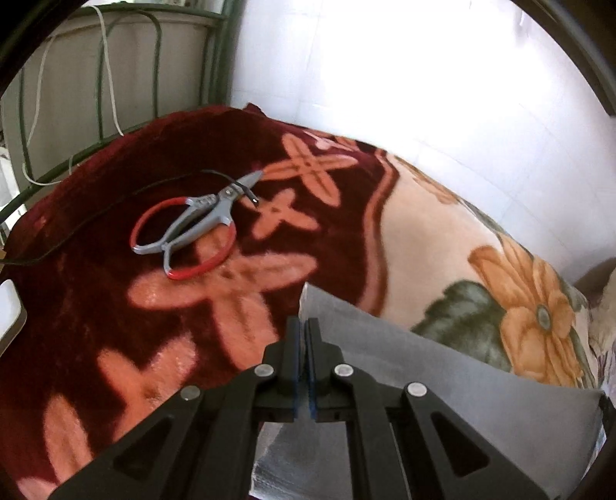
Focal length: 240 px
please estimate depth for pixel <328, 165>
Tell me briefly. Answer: The camera is separated from pixel <328, 165> by 0.363 m.
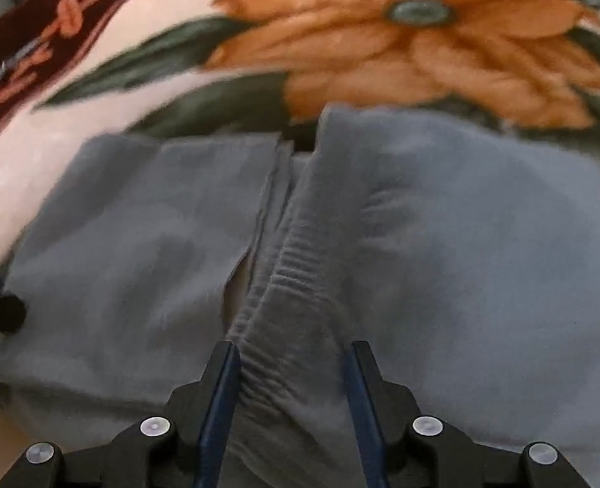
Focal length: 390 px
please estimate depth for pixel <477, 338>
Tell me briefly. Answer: The camera is separated from pixel <477, 338> by 0.124 m.
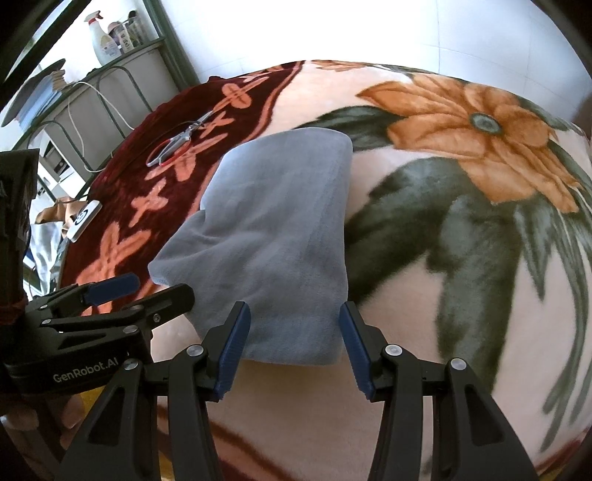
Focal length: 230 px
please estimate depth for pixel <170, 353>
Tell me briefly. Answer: The camera is separated from pixel <170, 353> by 0.168 m.
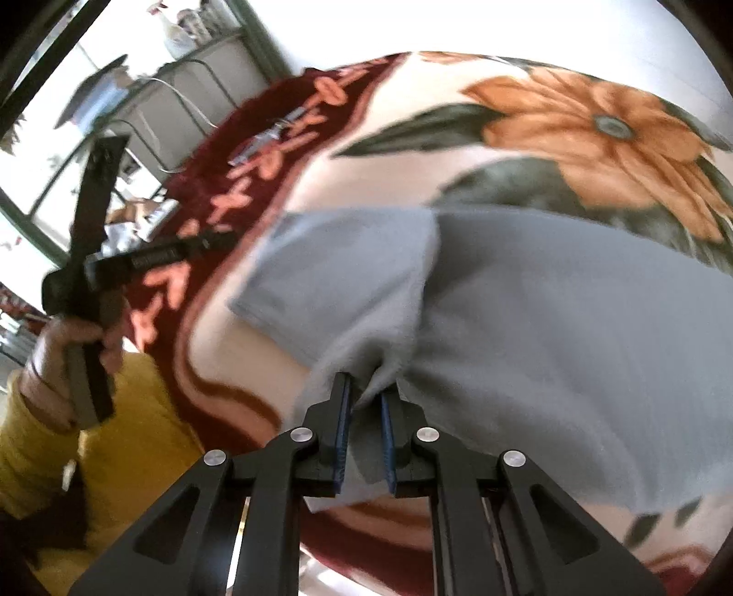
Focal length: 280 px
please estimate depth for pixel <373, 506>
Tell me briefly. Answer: The camera is separated from pixel <373, 506> by 0.153 m.
